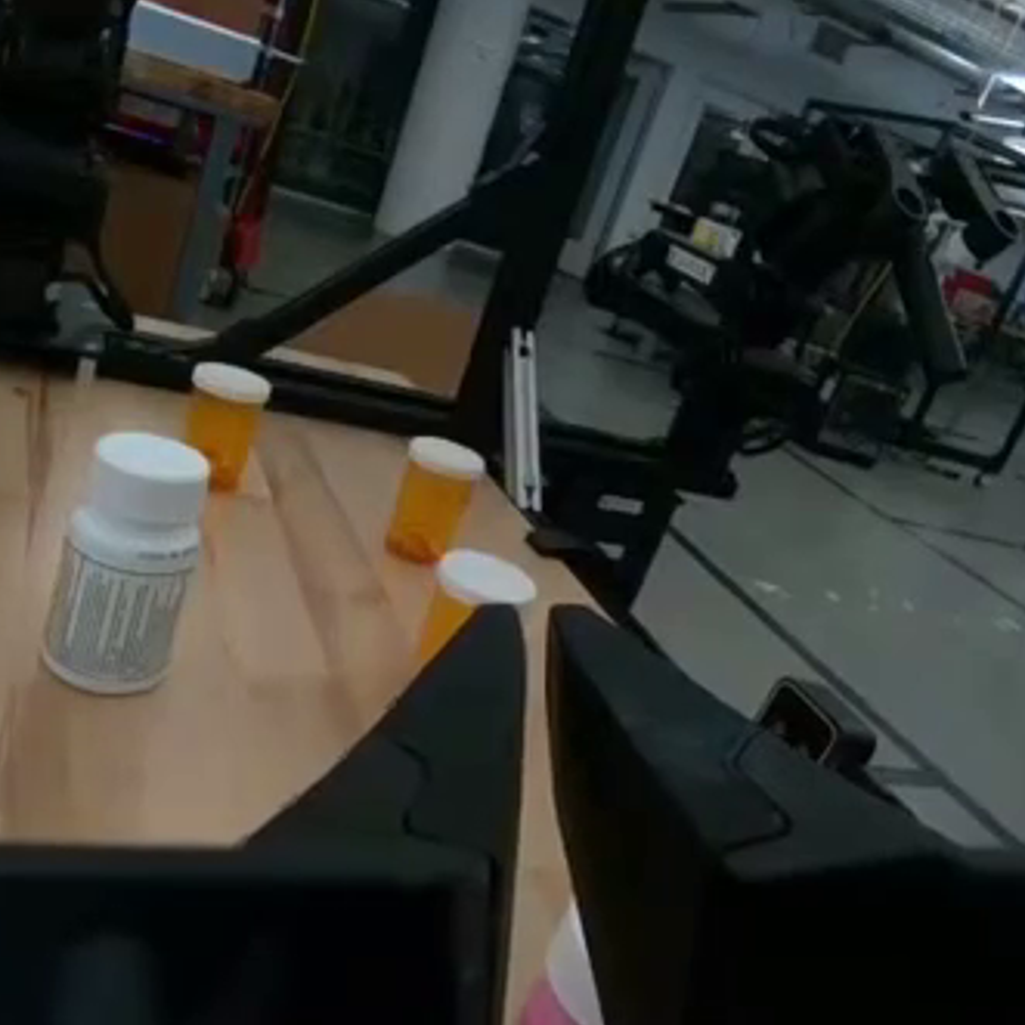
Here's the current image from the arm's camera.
Let's figure out how wide the white-capped medicine bottle seen at column 131, row 531 is. 4.6 cm
Between the cap seen at column 153, row 475 and the white-capped medicine bottle seen at column 131, row 531, how far is it? 2.3 cm
Before I do anything, I need to know how wide the cap seen at column 153, row 475 is. 4.1 cm
What's the distance from my viewpoint to the white-capped medicine bottle seen at column 131, row 531? 37.1 cm
What size is the white-capped medicine bottle seen at column 131, row 531 along its longest edge? 10.4 cm
Find the depth of the cap seen at column 153, row 475. 36.9 cm
